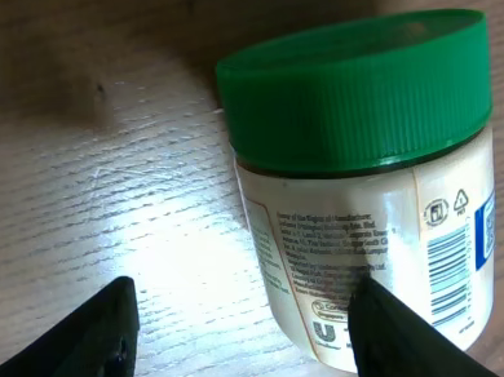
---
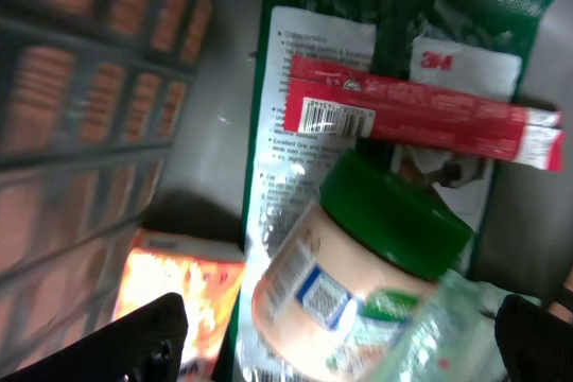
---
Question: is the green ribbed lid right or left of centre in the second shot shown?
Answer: Right.

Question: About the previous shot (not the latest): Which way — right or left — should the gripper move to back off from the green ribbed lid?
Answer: Left.

